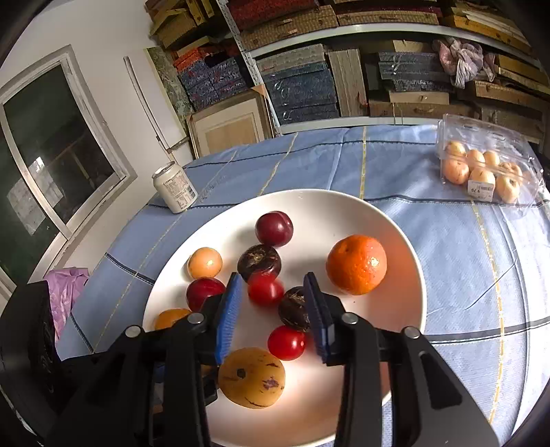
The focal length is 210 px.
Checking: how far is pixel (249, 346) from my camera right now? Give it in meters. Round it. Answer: Somewhere near 0.16 m.
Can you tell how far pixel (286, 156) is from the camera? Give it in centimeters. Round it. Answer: Around 40 cm.
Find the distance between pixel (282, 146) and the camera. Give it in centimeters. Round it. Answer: That's 44 cm.
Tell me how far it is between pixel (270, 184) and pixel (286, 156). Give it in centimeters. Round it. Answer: Estimated: 9 cm.
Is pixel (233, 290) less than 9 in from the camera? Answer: Yes.
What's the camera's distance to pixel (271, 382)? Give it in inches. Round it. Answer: Approximately 4 in.
